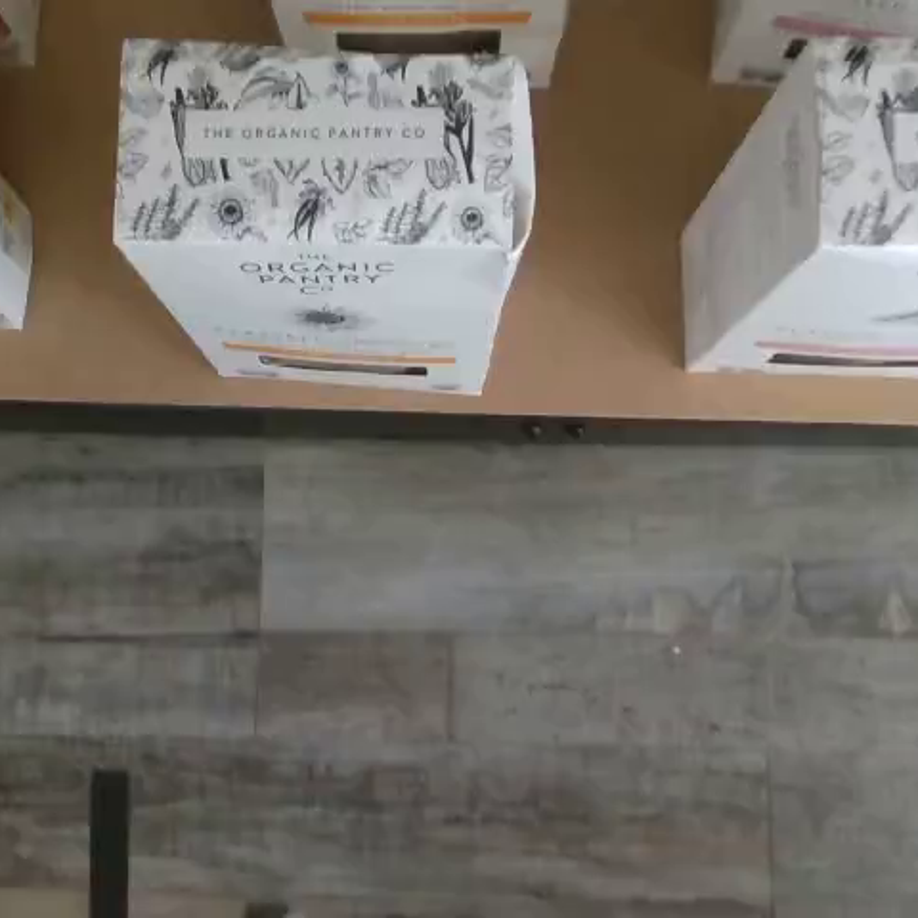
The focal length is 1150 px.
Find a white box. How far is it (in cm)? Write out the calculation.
Pixel: (327, 211)
Edge pixels: (118, 208), (528, 227)
Size in pixels = sqrt((528 - 118)^2 + (227 - 208)^2) = 410 px
True size: about 12.2 cm
Distance = focal length * true size / size in pixels = 1150 * 12.2 / 410 = 34.2 cm
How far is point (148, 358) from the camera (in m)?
0.523
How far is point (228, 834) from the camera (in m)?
0.562
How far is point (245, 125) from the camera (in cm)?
34.0
